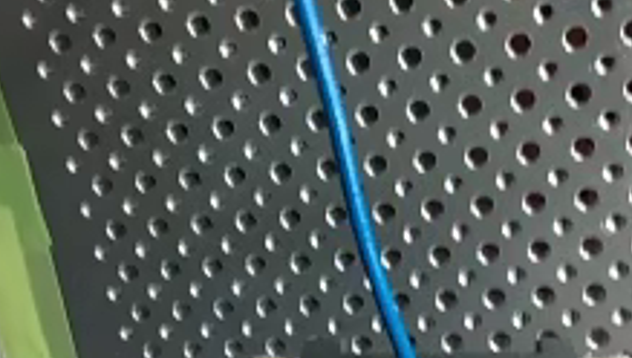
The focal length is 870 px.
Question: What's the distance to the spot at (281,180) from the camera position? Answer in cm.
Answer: approx. 35.7 centimetres

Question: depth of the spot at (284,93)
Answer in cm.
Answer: approx. 34.6 centimetres

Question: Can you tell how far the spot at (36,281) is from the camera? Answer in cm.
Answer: approx. 41.1 centimetres

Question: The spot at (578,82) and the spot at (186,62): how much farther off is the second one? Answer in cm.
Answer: approx. 4.7 centimetres

